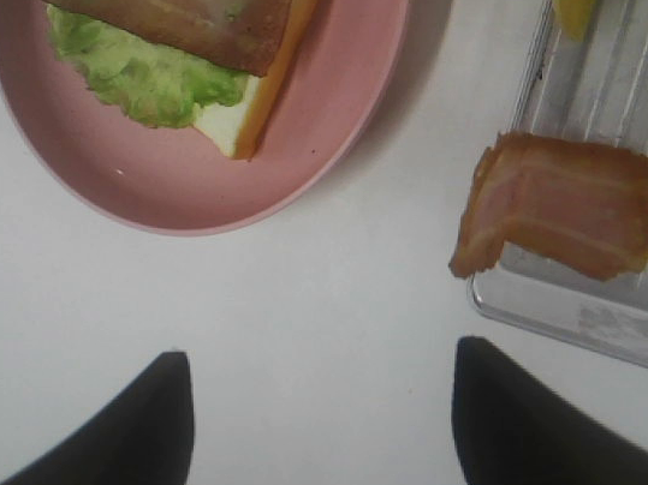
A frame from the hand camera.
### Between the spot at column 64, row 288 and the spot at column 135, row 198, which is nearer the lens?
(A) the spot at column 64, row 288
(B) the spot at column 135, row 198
B

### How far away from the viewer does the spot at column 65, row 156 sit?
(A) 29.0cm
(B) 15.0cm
A

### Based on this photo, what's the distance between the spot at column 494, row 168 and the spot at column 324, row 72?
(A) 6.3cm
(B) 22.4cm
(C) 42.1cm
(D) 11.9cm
D

